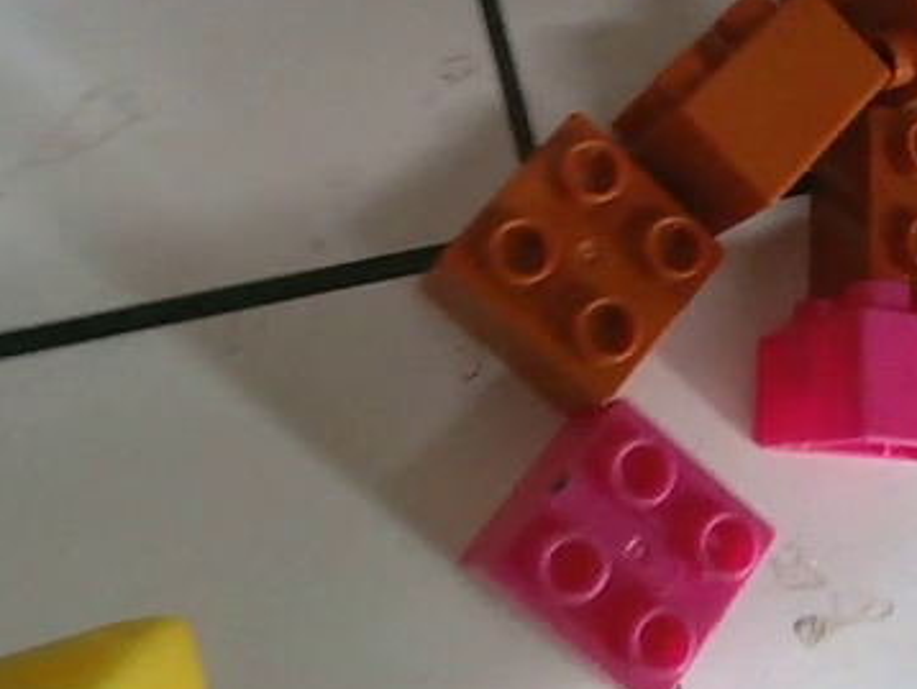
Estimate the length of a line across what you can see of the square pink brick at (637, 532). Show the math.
Real size ~ 3.1 cm
Edge pixels: (559, 634), (696, 458)
Size in the image = sqrt((696 - 559)**2 + (634 - 458)**2) = 223 px
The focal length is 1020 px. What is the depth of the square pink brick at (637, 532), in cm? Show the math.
Distance from the camera = focal length * real size / size in the image = 1020 * 3.1 / 223 = 14.2 cm
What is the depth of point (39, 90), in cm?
14.6
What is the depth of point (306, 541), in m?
0.146
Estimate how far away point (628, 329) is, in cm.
14.2
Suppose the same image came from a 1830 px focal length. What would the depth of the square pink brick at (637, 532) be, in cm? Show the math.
Distance from the camera = focal length * real size / size in the image = 1830 * 3.1 / 223 = 25.4 cm
